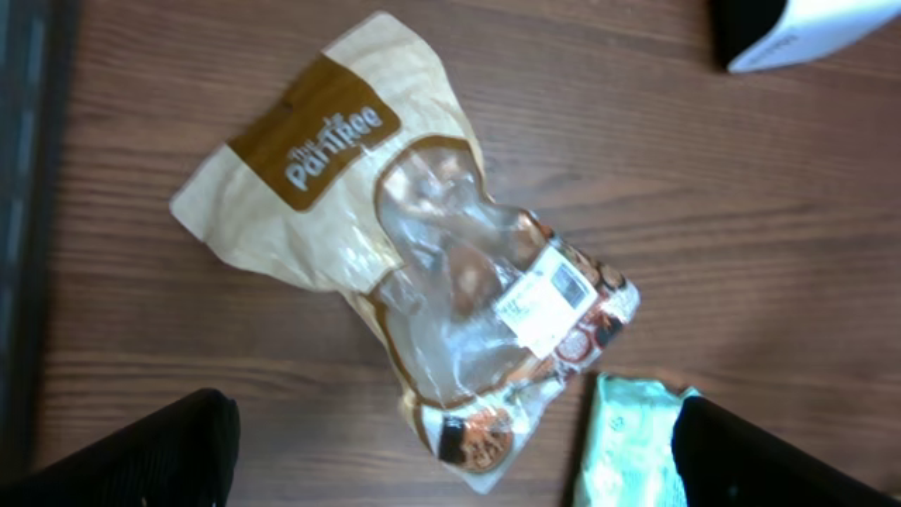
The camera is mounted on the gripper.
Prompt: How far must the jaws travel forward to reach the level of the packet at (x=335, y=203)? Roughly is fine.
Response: Still 12 centimetres.

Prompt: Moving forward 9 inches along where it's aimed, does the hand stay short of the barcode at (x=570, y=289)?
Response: nope

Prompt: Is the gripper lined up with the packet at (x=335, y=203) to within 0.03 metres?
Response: nope

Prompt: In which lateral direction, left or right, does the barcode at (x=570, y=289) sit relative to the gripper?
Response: It's right for the barcode at (x=570, y=289).

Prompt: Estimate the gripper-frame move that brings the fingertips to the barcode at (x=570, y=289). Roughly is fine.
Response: You'd move 6 centimetres right, 5 centimetres down and 14 centimetres forward.

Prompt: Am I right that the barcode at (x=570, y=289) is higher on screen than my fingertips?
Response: Yep.

